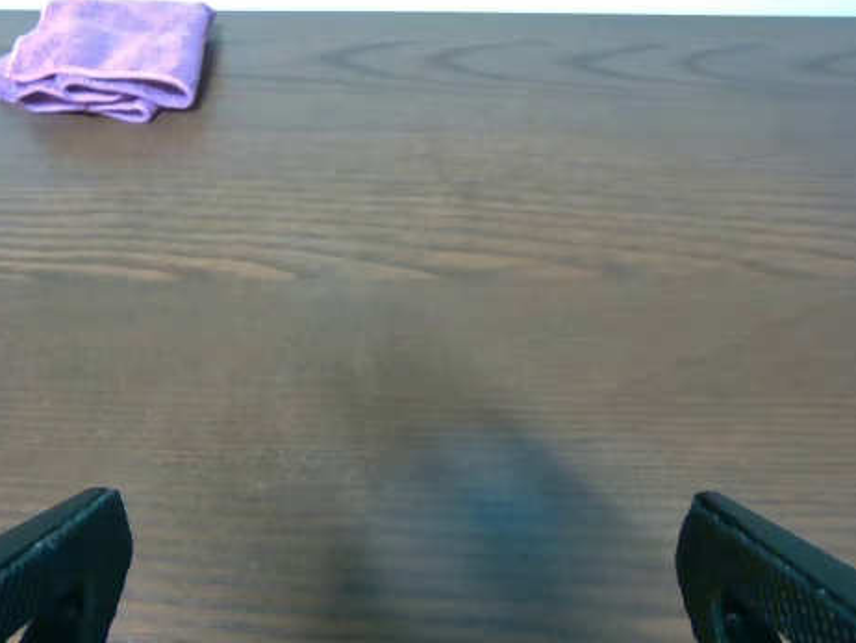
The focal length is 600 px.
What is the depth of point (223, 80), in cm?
45.5
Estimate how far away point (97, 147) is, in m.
0.391
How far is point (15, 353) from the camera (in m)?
0.275
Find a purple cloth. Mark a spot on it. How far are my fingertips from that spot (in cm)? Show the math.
Where the fingertips would meet: pixel (394, 524), depth ≈ 9.5 cm
Purple cloth: pixel (104, 60), depth ≈ 40.3 cm
Forward = object depth - fingertip depth = 40.3 - 9.5 = 30.8 cm
Right of the fingertips ≈ -19.9 cm
Down from the fingertips ≈ -20.3 cm
Straight-line distance = sqrt(forward^2 + right^2 + down^2) = sqrt(30.8^2 + (-19.9)^2 + (-20.3)^2) = 41.9 cm
